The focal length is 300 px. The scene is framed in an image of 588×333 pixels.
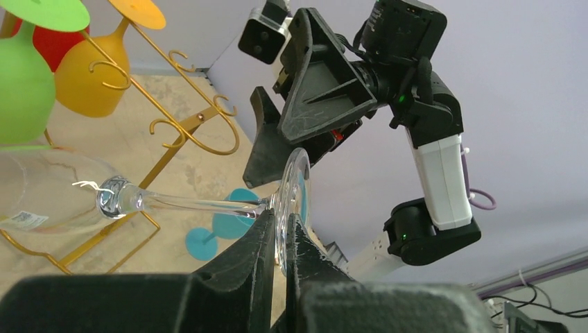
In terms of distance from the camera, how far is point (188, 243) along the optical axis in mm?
609

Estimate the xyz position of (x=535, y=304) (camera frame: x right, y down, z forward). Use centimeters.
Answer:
(58.6, 33.4, 72.8)

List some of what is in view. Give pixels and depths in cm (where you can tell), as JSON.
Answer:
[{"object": "rack", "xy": [188, 125], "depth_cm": 31.3}, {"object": "clear wine glass", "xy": [188, 202]}]

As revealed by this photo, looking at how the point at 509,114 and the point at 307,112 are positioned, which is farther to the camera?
the point at 509,114

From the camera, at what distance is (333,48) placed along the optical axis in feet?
0.77

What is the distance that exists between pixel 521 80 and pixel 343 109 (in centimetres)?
65.5

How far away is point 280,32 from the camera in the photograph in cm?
29.3

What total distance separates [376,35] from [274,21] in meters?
0.10

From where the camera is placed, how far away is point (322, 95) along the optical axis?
0.713ft

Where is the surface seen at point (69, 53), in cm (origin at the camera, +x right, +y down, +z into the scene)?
(-29.5, -14.8, 37.9)

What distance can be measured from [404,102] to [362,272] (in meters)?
0.36

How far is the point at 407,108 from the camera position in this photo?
1.020 ft

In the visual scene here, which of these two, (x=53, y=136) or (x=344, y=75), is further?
(x=53, y=136)

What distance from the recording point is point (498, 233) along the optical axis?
2.459 ft

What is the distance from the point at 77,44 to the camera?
0.38 m

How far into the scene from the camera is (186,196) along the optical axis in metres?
0.67

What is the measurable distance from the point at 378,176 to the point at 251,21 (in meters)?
0.66

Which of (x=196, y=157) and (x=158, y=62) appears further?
(x=158, y=62)
